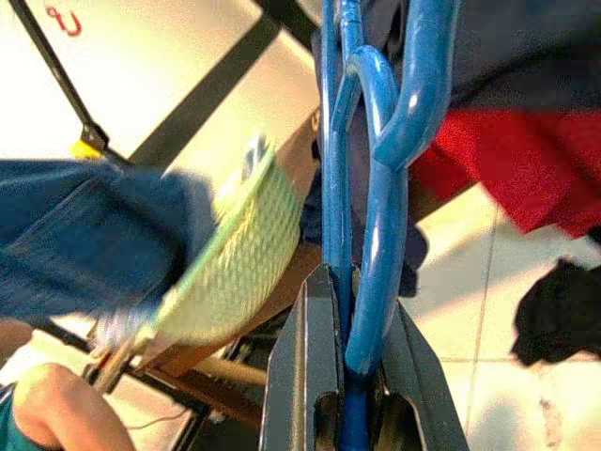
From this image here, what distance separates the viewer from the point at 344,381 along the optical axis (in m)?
0.068

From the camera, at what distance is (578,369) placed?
718 millimetres

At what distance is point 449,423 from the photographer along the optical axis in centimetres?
6.2

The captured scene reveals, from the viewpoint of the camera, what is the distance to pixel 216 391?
1073 millimetres

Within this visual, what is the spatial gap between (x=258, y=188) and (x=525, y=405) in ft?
2.352

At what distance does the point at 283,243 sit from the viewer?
0.437m

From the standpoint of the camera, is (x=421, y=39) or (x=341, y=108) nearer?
(x=421, y=39)

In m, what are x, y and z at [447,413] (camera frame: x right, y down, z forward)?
(0.025, 0.033, 0.064)

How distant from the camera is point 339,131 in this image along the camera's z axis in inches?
4.62

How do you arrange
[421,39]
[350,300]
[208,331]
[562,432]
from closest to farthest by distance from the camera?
[421,39], [350,300], [208,331], [562,432]

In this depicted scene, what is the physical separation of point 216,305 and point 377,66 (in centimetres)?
37.2

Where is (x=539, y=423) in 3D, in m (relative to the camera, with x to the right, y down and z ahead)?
(0.453, 0.380, 0.703)

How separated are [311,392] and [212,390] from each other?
1115 mm

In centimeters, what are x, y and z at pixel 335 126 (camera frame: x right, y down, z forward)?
(1.2, -2.9, 11.8)

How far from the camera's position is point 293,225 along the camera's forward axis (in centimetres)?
45.0

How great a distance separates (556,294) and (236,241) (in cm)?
73.3

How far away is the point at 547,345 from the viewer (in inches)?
29.61

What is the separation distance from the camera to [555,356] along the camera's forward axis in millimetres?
736

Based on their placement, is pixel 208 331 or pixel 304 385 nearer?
pixel 304 385

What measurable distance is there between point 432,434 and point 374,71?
6.3 centimetres

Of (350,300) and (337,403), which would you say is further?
(350,300)

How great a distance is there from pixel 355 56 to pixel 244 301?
0.378 meters

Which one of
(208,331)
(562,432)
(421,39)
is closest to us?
(421,39)
